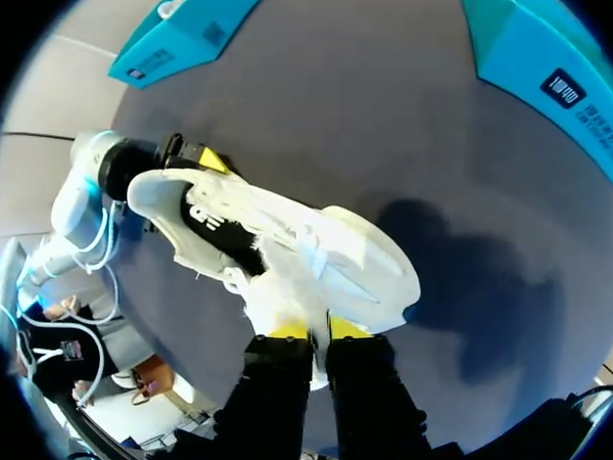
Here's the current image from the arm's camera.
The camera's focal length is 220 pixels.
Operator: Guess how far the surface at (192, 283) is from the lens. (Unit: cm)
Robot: The surface at (192, 283) sits about 28.9 cm away.
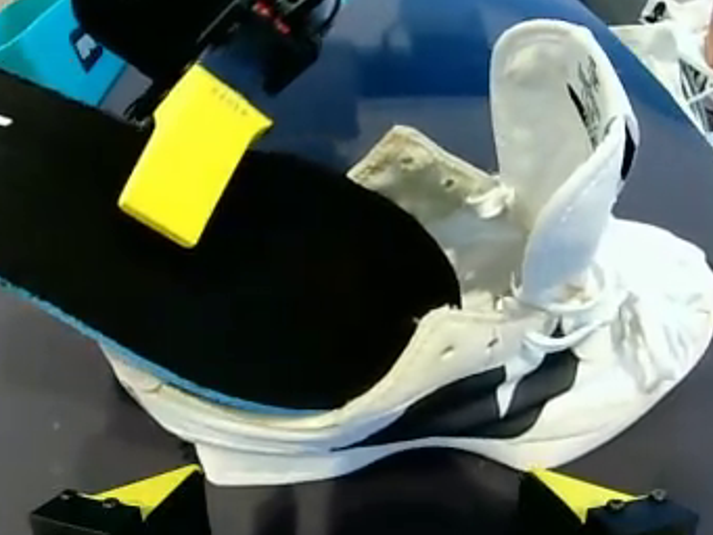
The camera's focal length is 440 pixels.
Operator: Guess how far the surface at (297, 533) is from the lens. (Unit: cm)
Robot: The surface at (297, 533) sits about 17.8 cm away.
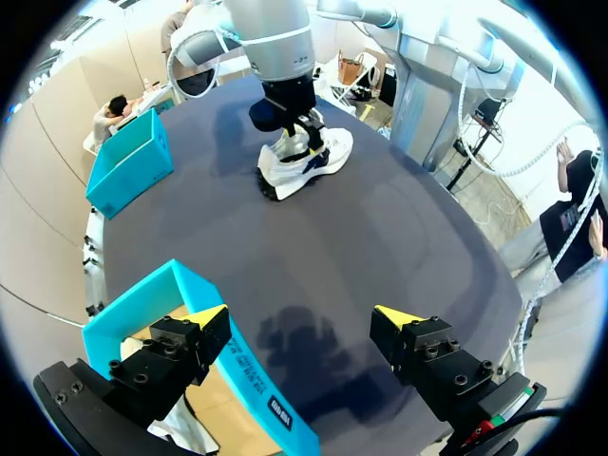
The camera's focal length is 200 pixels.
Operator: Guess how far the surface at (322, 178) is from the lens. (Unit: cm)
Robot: The surface at (322, 178) sits about 48.6 cm away.
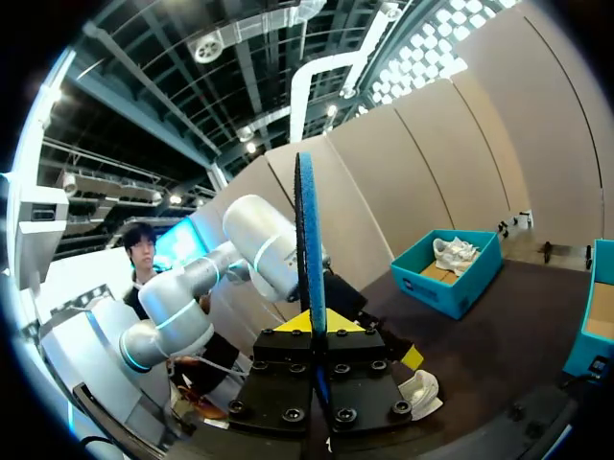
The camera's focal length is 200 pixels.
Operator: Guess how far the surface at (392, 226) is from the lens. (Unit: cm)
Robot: The surface at (392, 226) sits about 204.4 cm away.
